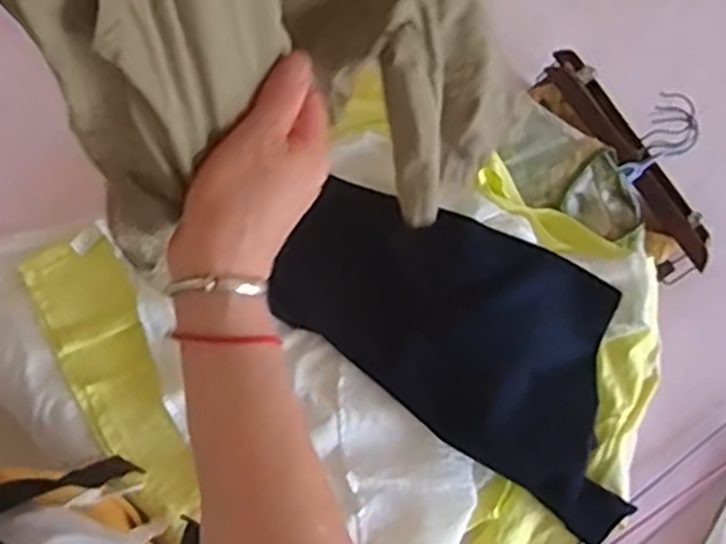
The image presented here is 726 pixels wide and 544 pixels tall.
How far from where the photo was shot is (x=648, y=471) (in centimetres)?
94.0

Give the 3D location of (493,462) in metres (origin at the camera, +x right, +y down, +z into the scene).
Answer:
(0.143, 0.207, 0.849)

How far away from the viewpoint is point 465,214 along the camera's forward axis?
899 millimetres

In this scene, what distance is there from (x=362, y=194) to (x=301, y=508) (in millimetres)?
605

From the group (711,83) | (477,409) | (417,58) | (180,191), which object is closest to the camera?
(180,191)

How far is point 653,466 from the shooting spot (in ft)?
3.088

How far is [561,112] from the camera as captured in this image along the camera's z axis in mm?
1009

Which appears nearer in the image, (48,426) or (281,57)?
(281,57)

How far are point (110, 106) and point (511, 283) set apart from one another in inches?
24.40

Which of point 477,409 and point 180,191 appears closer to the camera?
point 180,191

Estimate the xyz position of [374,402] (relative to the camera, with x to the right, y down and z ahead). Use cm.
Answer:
(1.3, 14.8, 88.3)

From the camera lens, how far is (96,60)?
1.007 ft

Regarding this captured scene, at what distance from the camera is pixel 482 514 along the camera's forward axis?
876 mm

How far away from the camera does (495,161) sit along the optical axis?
0.898 m

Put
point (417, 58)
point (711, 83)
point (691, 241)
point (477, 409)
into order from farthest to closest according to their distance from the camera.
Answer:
point (711, 83), point (691, 241), point (477, 409), point (417, 58)

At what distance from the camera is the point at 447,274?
0.891 m

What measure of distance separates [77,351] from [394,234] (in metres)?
0.393

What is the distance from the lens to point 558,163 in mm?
958

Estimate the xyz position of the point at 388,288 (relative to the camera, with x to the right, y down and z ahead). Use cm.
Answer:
(2.9, 2.0, 90.2)

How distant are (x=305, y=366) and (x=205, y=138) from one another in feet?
1.851

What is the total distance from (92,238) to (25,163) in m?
0.186

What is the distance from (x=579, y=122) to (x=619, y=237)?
167 millimetres

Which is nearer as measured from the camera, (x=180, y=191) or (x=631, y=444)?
(x=180, y=191)
